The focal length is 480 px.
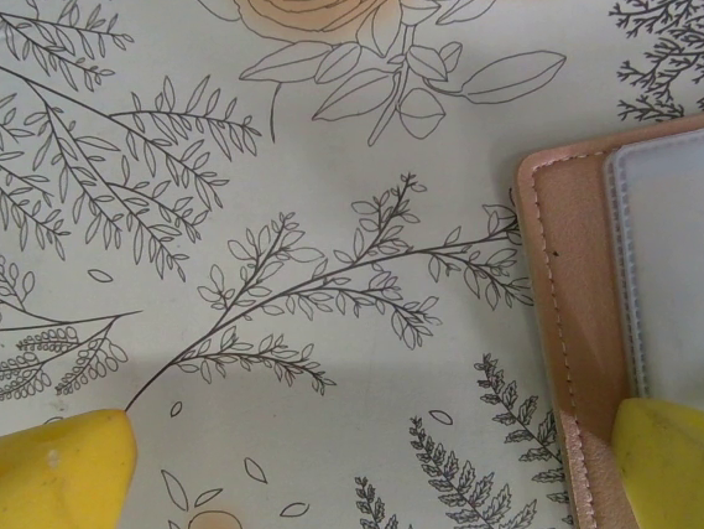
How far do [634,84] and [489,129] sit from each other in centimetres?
2.9

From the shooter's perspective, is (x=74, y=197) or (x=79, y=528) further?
(x=74, y=197)

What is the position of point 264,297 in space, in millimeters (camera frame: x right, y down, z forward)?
(-19, 7, 103)

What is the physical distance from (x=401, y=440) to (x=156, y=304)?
6.1 cm

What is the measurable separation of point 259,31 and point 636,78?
75mm

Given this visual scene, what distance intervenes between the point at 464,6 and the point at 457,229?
4.4 centimetres

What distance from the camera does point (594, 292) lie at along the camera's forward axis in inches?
3.67

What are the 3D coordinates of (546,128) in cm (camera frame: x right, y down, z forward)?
(3.8, -2.7, 9.3)

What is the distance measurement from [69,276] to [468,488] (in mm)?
99

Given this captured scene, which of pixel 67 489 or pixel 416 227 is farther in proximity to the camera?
pixel 416 227

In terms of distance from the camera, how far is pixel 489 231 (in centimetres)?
9.6

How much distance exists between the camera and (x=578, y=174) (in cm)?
9.2

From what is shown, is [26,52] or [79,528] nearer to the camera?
[79,528]

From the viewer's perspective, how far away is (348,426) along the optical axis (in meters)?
0.104

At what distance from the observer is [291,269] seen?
10.2 cm

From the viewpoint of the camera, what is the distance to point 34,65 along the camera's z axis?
0.340ft

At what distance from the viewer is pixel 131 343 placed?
0.108m

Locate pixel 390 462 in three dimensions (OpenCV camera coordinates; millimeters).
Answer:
(8, 42, 104)

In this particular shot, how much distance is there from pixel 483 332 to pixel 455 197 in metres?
0.028

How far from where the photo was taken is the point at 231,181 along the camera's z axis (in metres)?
0.101

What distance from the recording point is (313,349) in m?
0.103
